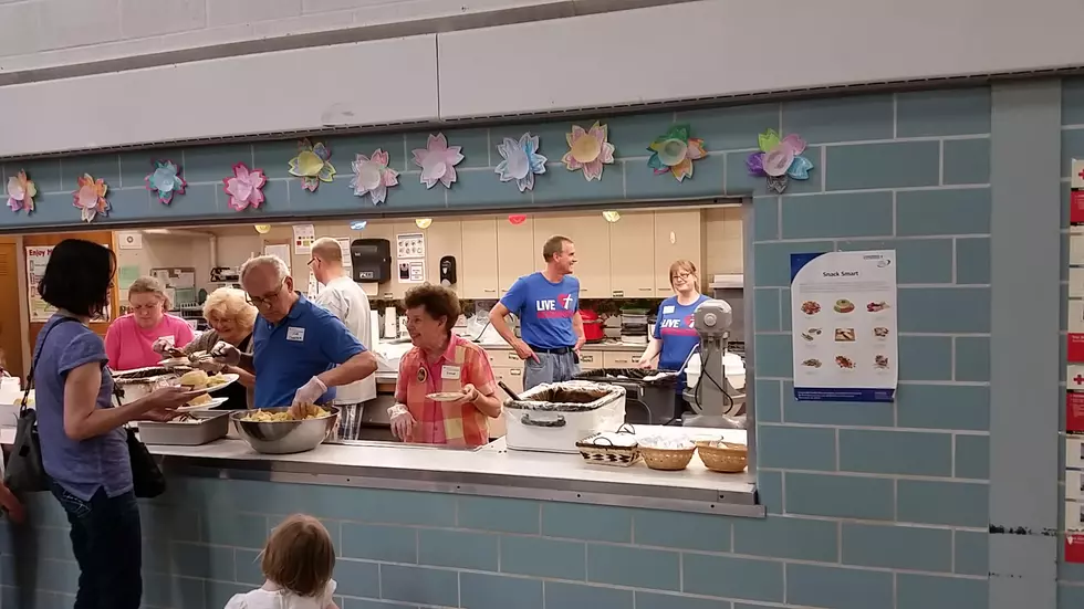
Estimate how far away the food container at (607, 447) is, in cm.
279.5
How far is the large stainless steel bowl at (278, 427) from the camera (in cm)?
309.2
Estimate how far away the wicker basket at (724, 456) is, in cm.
269.7
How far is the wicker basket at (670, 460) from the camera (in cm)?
274.0
